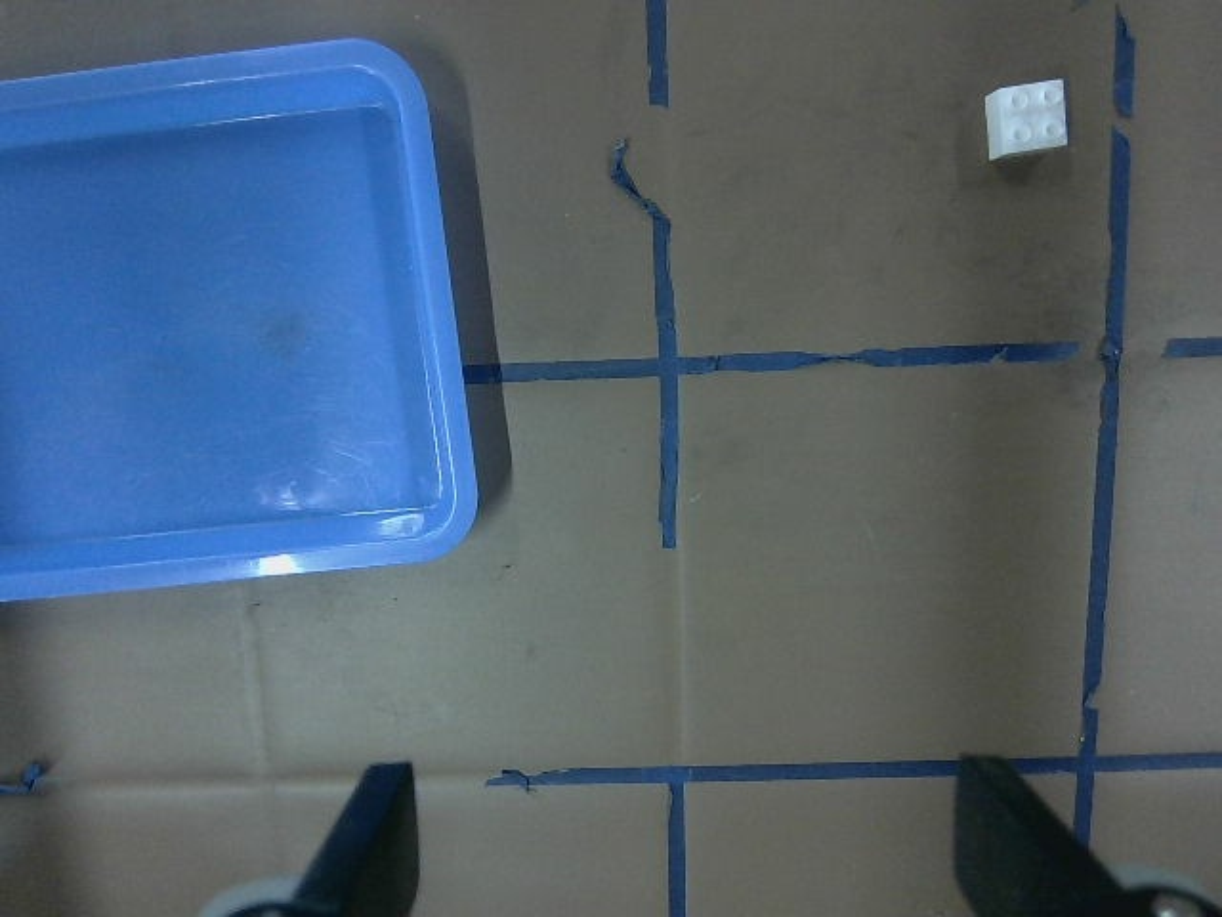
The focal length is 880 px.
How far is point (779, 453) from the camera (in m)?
0.483
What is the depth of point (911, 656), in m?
0.501
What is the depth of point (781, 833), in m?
0.522
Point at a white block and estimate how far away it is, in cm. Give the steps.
Location: (1024, 115)
Endpoints: (1021, 86), (1031, 152)
Span in pixels = √((1031 - 1021)² + (152 - 86)²) = 67 px
Actual span ≈ 3.2 cm
Distance from the camera = focal length · actual span / span in pixels = 880 · 3.2 / 67 = 42.0 cm
